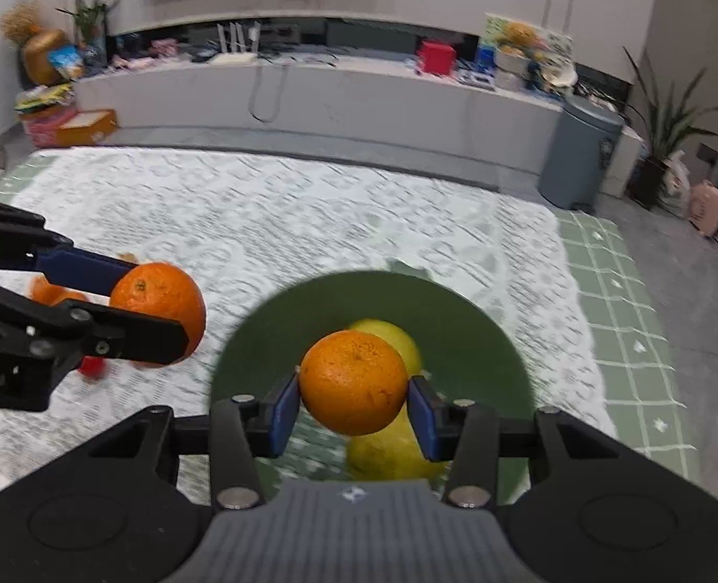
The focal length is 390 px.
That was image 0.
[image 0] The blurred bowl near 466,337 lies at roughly 271 mm from the camera.
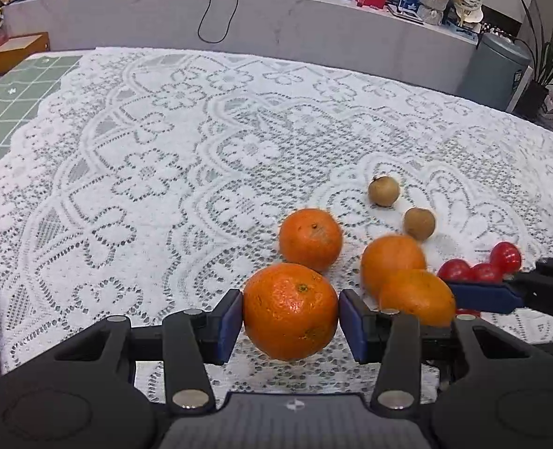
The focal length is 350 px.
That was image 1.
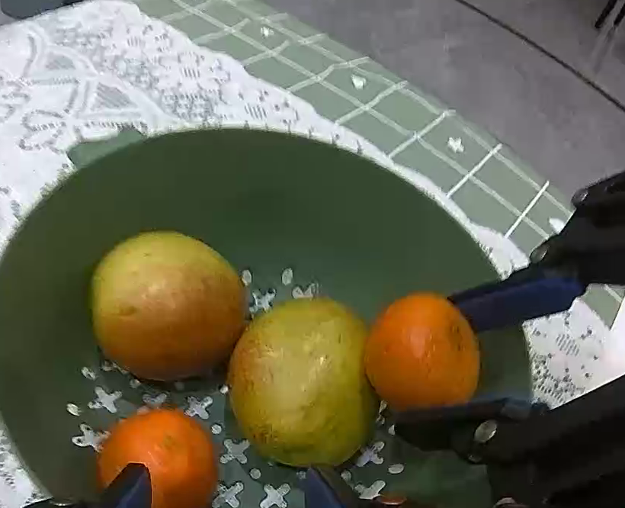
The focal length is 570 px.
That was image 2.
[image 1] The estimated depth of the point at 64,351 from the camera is 72 mm.
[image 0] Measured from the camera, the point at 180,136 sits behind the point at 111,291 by 1391 mm.
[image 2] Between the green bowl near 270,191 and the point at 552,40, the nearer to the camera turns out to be the green bowl near 270,191.
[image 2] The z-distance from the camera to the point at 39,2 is 1216 mm.
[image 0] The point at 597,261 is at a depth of 447 mm.
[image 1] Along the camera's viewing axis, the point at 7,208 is 237 mm out.
